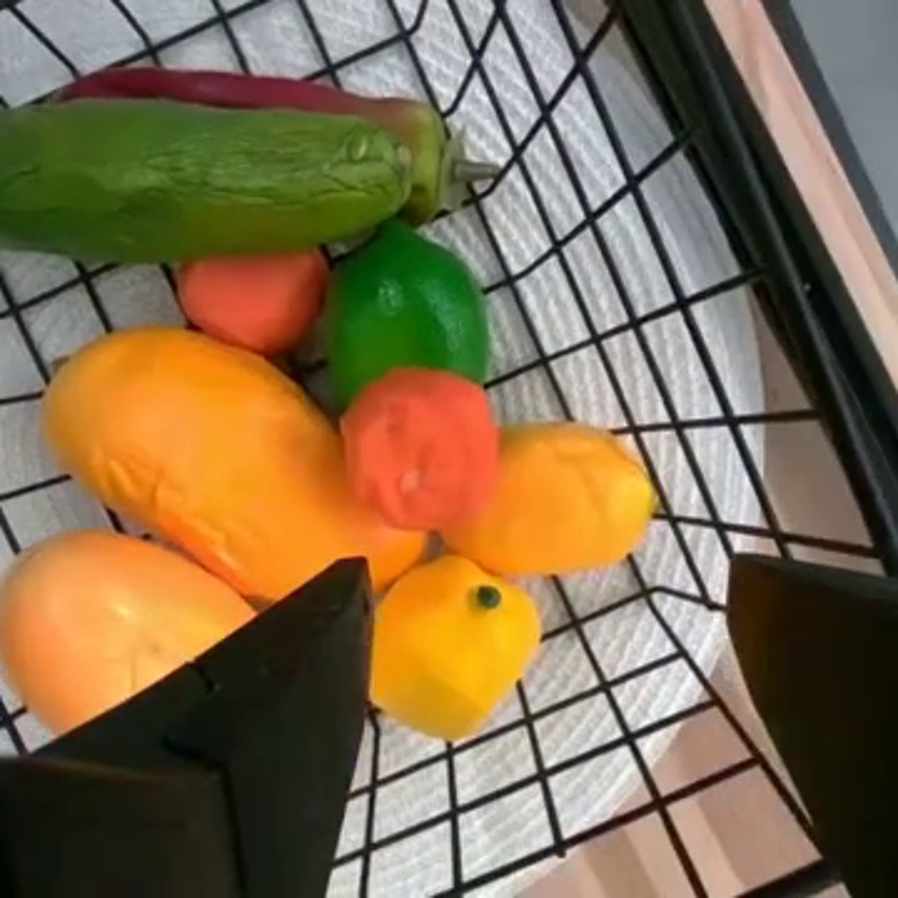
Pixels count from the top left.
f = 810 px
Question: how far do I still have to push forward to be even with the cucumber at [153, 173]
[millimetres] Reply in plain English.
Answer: Counting only the direction the gripper points, the cucumber at [153, 173] is ahead of the jaw tips by 122mm.

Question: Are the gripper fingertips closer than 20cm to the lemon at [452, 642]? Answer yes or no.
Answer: yes

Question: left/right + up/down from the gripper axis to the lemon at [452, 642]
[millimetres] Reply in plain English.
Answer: To center the lemon at [452, 642] on the tool axis, the gripper moves 18mm left and 68mm down.

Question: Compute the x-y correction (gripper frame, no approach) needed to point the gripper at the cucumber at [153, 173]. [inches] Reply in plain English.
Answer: To center the cucumber at [153, 173] on the tool axis, the gripper moves 3.7in left and 2.0in up.

